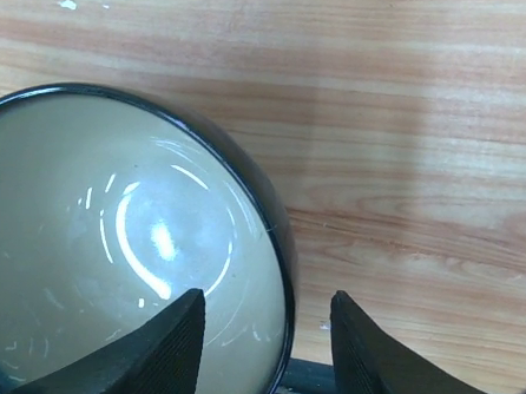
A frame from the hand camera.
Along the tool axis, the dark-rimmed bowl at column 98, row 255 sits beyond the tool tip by 3 cm.
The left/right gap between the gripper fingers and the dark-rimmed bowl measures 6 cm to the left.
